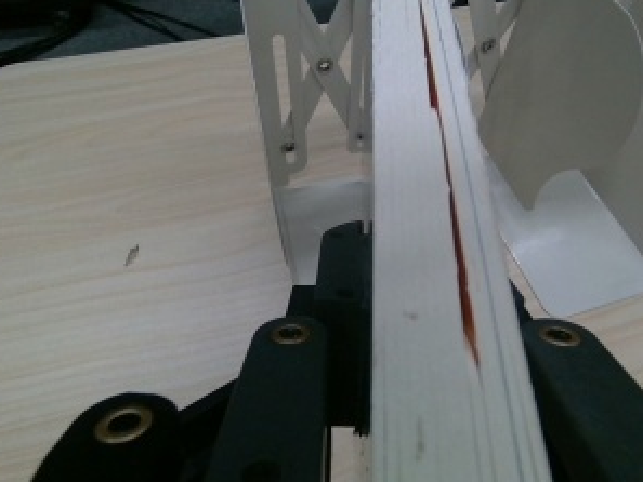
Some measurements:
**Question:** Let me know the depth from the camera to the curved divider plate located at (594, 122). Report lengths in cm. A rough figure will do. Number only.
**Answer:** 22

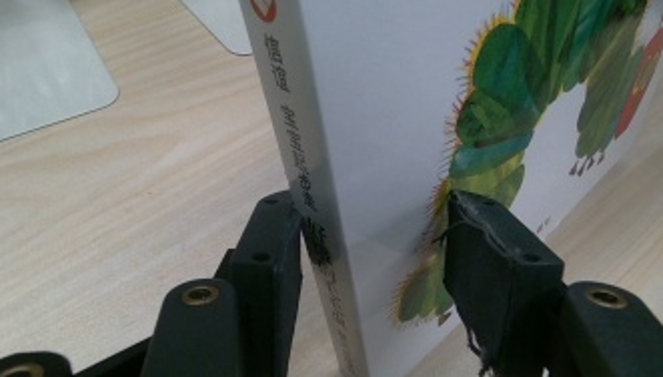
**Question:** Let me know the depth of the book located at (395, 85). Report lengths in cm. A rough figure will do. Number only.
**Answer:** 7

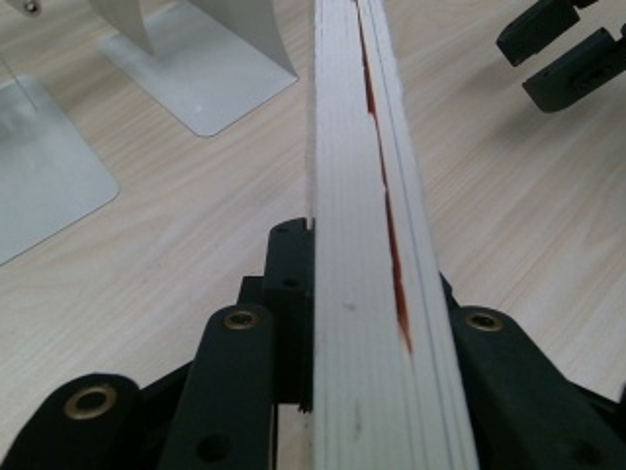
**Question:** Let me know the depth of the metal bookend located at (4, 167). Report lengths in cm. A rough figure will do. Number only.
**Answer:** 25

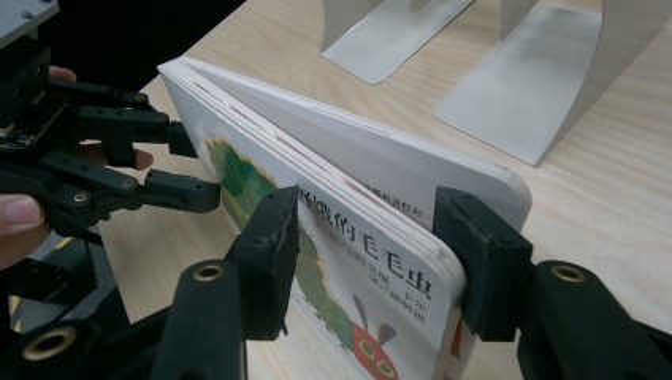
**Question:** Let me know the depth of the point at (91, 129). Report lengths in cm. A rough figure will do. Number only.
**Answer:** 21

